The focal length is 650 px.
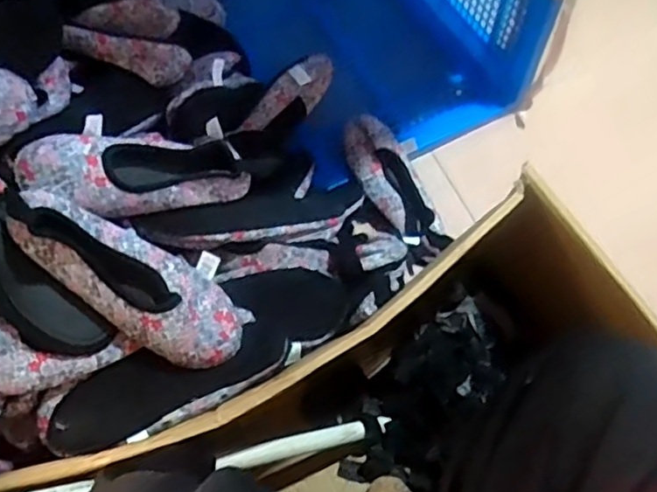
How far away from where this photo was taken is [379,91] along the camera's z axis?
117.6 cm

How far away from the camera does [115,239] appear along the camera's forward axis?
66.6 centimetres

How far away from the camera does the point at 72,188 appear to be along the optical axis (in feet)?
2.27

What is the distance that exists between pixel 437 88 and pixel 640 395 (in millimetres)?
743

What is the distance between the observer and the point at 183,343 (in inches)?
26.49

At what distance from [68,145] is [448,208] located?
2.003 ft

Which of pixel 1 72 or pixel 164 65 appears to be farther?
pixel 164 65

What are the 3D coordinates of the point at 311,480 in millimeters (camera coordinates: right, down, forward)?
(-24, 317, 859)

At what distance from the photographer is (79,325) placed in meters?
0.69

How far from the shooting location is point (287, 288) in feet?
2.64

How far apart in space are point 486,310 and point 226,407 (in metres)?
0.39

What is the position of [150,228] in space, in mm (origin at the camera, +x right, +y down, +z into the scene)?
(-209, -19, 777)

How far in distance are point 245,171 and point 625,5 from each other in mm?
1127

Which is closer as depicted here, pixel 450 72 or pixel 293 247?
pixel 293 247

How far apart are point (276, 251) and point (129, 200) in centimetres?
18.9

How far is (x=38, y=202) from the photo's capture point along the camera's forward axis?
652 mm

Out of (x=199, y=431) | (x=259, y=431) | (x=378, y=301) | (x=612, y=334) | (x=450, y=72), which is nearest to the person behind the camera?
(x=199, y=431)

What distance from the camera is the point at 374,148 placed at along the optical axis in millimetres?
1031

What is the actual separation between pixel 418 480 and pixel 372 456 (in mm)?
71

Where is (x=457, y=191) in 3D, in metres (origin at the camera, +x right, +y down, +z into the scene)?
(0.212, -0.087, 1.081)

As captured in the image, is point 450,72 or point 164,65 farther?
point 450,72

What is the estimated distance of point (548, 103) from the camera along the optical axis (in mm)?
1652

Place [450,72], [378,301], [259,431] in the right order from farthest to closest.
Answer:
[450,72], [259,431], [378,301]
